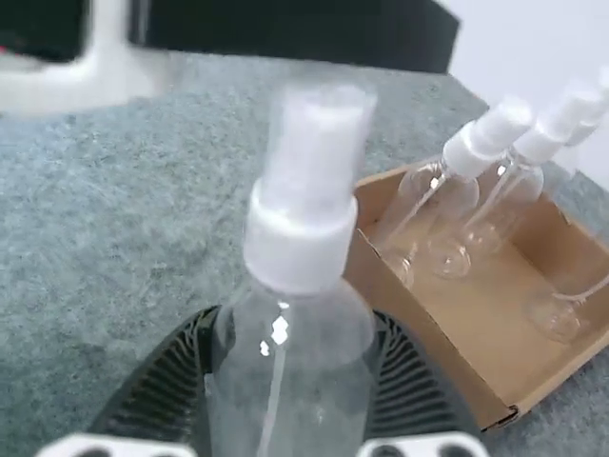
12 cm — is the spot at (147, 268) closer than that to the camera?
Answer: Nope.
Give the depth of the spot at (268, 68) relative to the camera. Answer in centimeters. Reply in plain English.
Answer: It's about 42.2 cm away.
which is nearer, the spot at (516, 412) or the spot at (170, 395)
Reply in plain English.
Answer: The spot at (170, 395).
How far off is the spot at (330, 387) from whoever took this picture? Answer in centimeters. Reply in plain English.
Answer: I'd estimate 10.1 cm.
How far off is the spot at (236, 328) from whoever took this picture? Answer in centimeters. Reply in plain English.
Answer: Approximately 10.4 cm.
